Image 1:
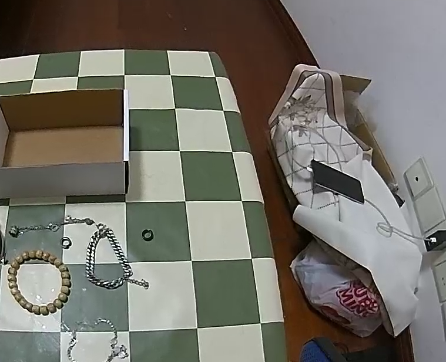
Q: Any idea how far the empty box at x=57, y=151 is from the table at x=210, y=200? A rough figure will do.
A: The real-world distance between the empty box at x=57, y=151 and the table at x=210, y=200 is approximately 22 centimeters.
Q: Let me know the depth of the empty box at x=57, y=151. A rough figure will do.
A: Seen from the camera, the empty box at x=57, y=151 lies at a depth of 47 centimeters.
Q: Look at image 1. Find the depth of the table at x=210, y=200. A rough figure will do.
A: In camera coordinates, the table at x=210, y=200 has a depth of 48 centimeters.
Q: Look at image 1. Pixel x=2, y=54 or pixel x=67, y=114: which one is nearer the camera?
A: Of the two, pixel x=2, y=54 and pixel x=67, y=114, the one nearest the camera is pixel x=67, y=114.
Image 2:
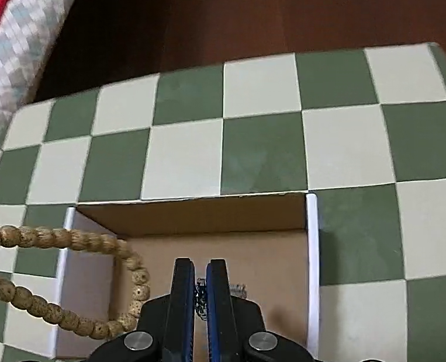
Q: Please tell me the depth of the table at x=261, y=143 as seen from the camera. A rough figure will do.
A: The table at x=261, y=143 is at a depth of 33 centimeters.
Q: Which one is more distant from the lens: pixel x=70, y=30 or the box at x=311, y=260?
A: Checking pixel x=70, y=30 against the box at x=311, y=260, the farther from the camera turns out to be pixel x=70, y=30.
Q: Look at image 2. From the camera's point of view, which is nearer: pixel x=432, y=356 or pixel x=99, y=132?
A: From the camera's viewpoint, the closer of pixel x=432, y=356 and pixel x=99, y=132 is pixel x=432, y=356.
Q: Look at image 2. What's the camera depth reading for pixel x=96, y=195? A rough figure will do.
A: The z-distance from the camera to pixel x=96, y=195 is 35 centimeters.
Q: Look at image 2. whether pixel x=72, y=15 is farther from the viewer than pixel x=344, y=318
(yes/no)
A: yes
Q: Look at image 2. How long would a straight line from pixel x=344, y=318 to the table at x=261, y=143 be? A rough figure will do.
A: A straight line from pixel x=344, y=318 to the table at x=261, y=143 would be 17 centimeters long.
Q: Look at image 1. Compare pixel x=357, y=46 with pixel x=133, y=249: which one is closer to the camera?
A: Looking at pixel x=357, y=46 and pixel x=133, y=249, what sits nearer the lens is pixel x=133, y=249.
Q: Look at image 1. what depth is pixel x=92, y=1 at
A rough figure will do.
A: Looking through the camera, pixel x=92, y=1 is about 146 centimeters away.
